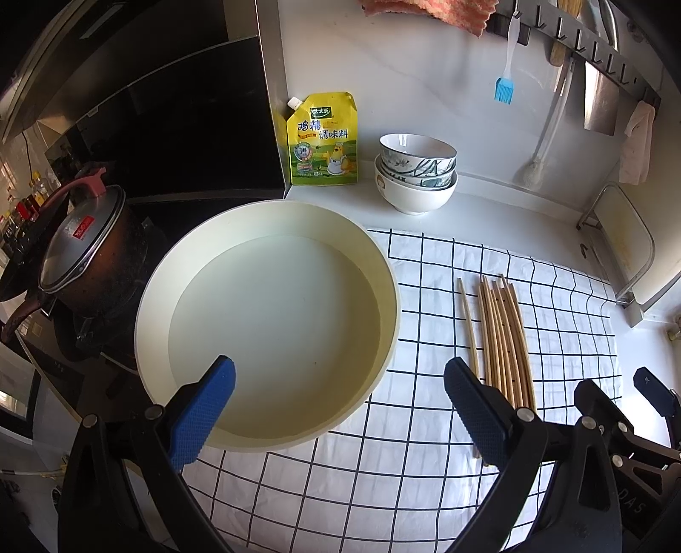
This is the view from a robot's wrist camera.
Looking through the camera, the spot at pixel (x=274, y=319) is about 285 millimetres away.
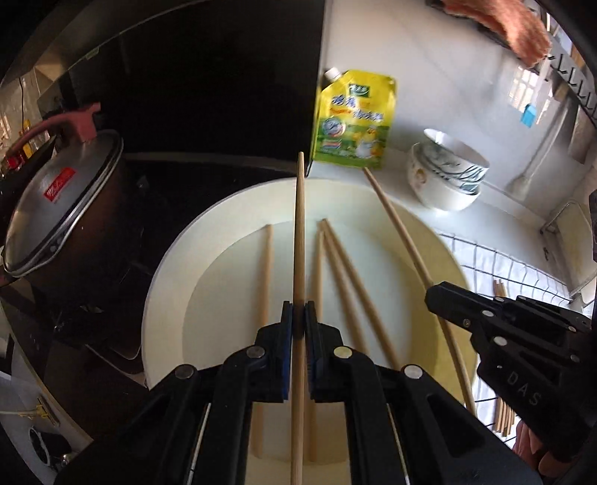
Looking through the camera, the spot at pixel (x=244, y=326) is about 198 millimetres away.
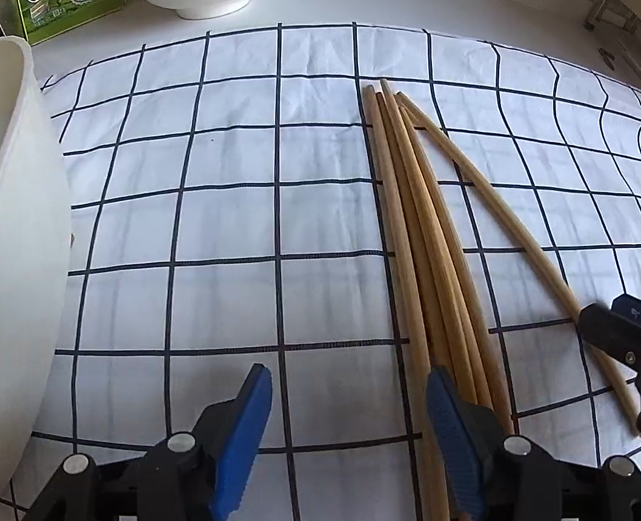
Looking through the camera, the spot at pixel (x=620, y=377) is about 132 millimetres away.
